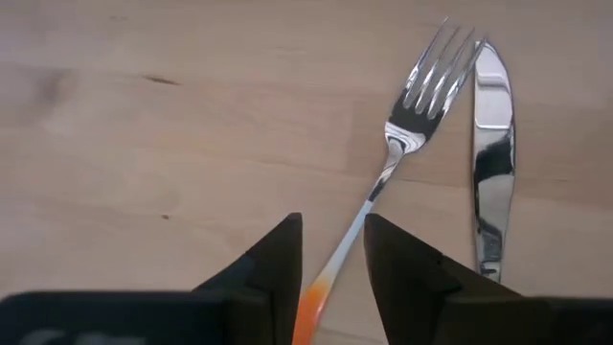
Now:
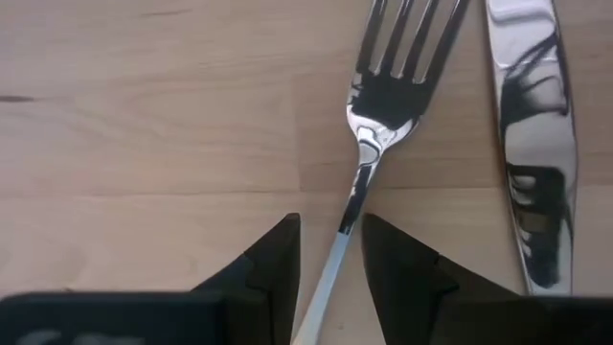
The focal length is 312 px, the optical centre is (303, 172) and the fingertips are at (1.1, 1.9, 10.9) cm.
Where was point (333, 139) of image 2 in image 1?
[371, 143]
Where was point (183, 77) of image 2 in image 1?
[283, 88]
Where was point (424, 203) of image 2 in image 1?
[423, 192]
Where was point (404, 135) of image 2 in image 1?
[418, 148]
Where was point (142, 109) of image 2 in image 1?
[249, 103]
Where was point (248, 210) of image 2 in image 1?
[304, 180]
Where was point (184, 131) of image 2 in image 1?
[273, 122]
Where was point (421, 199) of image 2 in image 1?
[422, 190]
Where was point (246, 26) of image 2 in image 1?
[332, 66]
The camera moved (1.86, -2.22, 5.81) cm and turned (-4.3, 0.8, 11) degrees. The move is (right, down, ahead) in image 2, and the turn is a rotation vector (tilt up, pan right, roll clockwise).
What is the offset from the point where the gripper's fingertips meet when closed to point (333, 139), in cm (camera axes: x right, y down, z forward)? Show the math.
Match in image 1: (371, 143)
Lens distortion: small
Corrected for the turn = (371, 143) rotated by (4.3, -0.8, -11) degrees = (358, 107)
Parallax in y = 107 - 139 = -32 px
Pixels from centre = 107 - 172 = -65 px
Depth = (focal length * move down - pixels from centre * move ahead) / parallax = (312 * (-2.22) - (-65) * 5.81) / (-32) = (-692.64 - (-377.65)) / (-32) = -314.99 / (-32) = 9.8 cm
Right of the camera = (x - centre x) * depth / focal length = (333 - 303) * 9.8 / 312 = 0.9 cm
Down from the camera = (y - centre y) * depth / focal length = (139 - 172) * 9.8 / 312 = -1.0 cm
Offset = (right, down, depth) - fingertips = (0.9, -1.0, 9.8) - (1.1, 1.9, 10.9) = (-0.2, -2.9, -1.1) cm
Between the fingers? no
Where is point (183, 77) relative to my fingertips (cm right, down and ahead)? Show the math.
Match in image 1: (283, 88)
Lens distortion: small
Corrected for the turn = (283, 88) rotated by (4.3, -0.8, -11) degrees = (260, 68)
Parallax in x = 260 - 183 = 77 px
Pixels from centre = 260 - 303 = -43 px
Depth = (focal length * move right - pixels from centre * move ahead) / parallax = (312 * 1.86 - (-43) * 5.81) / 77 = (580.32 - (-249.83)) / 77 = 830.15 / 77 = 10.8 cm
Right of the camera = (x - centre x) * depth / focal length = (183 - 303) * 10.8 / 312 = -4.2 cm
Down from the camera = (y - centre y) * depth / focal length = (77 - 172) * 10.8 / 312 = -3.3 cm
Offset = (right, down, depth) - fingertips = (-4.2, -3.3, 10.8) - (1.1, 1.9, 10.9) = (-5.3, -5.2, -0.1) cm
Between the fingers? no
